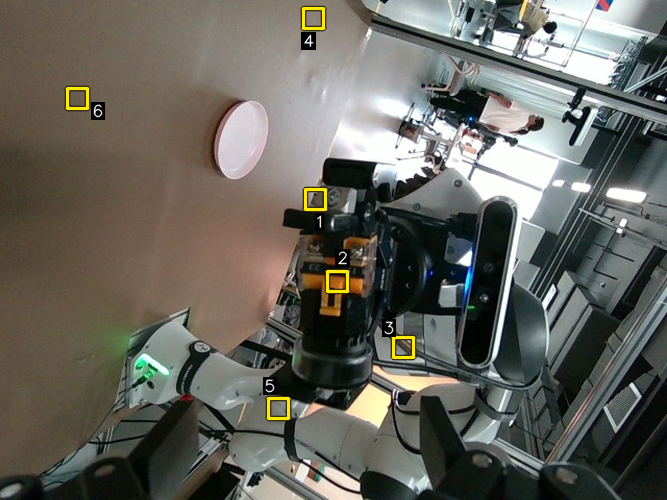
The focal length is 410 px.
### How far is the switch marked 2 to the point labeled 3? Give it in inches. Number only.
3.5

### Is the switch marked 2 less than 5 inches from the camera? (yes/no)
No.

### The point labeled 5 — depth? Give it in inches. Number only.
33.2

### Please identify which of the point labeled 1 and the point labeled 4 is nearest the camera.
point labeled 1

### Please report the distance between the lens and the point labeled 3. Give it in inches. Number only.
11.3

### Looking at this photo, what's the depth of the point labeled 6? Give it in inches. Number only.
21.8

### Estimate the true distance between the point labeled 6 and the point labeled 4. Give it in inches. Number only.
26.3

